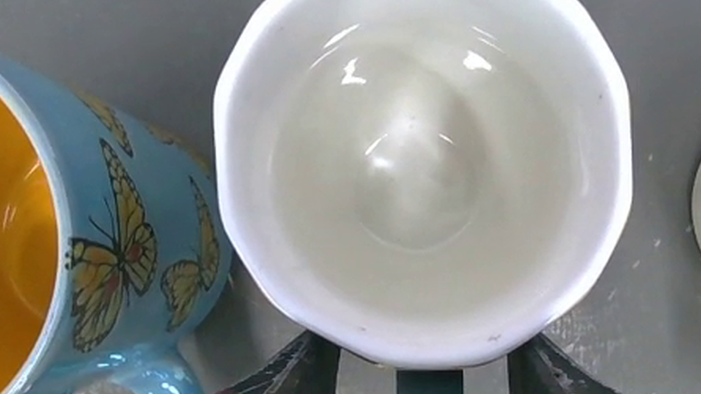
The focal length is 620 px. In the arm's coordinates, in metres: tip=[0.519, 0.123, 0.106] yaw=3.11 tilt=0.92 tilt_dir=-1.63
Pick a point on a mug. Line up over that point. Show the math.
Mug: at (82, 254)
Going straight down, the gripper lands at: (422, 336)
Error right in the picture ≈ -0.065 m
Error up in the picture ≈ 0.018 m
Picture right, in the arm's axes = (cos(yaw), sin(yaw)) = (cos(3.11), sin(3.11)) = (-1.000, 0.032)
Picture up, in the arm's axes = (-sin(yaw), cos(yaw)) = (-0.032, -1.000)
Move = error right * picture right + error up * picture up = -0.065 * (-1.000, 0.032) + 0.018 * (-0.032, -1.000) = (0.064, -0.020) m
New position = tip + move = (0.519, 0.123) + (0.064, -0.020) = (0.583, 0.103) m
Length of the move = sqrt(0.064^2 + (-0.020)^2) = 0.067 m
Lined up to begin with (within 0.02 m)? 0.067 >= 0.02, so no
